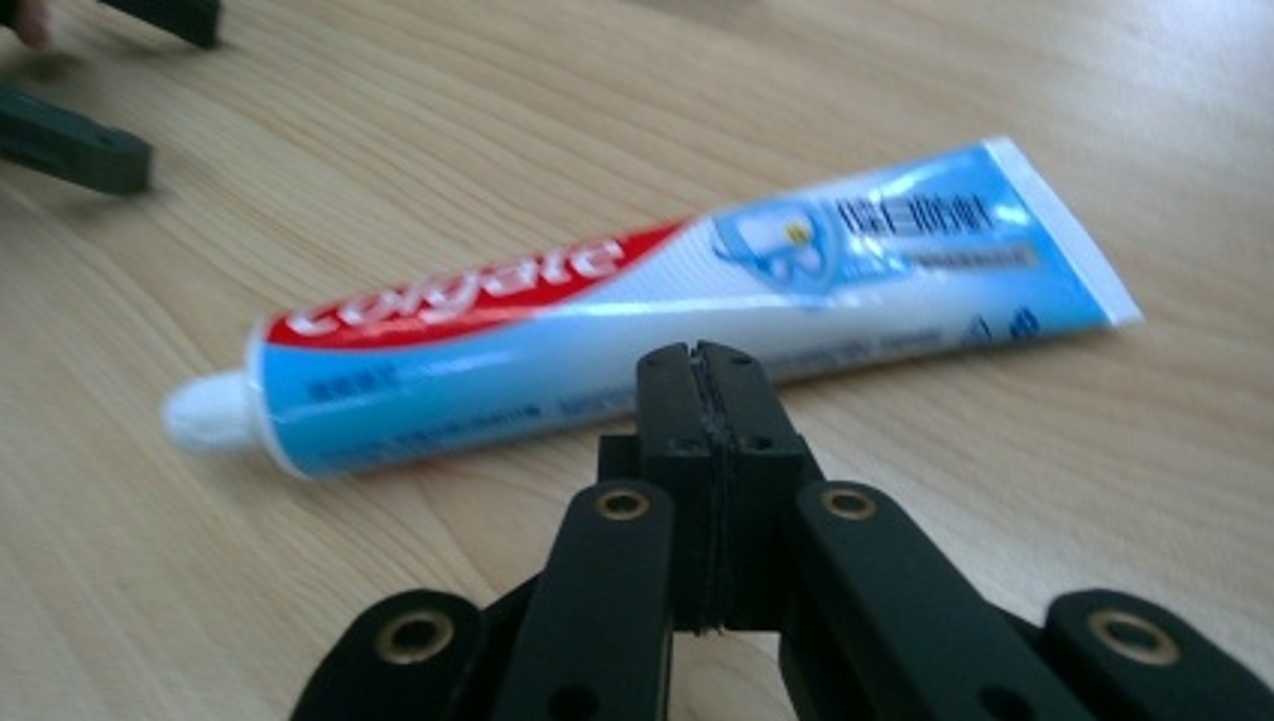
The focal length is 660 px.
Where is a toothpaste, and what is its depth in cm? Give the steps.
Location: (926, 256)
Opposite edges: (165, 403), (1080, 227)
Size in the image = √((1080 − 165)² + (403 − 227)²) = 932 px
Physical size ≈ 21.7 cm
Depth = focal length × physical size / size in the image = 660 × 21.7 / 932 = 15.4 cm
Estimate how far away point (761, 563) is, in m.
0.078
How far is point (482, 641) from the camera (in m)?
0.055
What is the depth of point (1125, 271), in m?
0.160
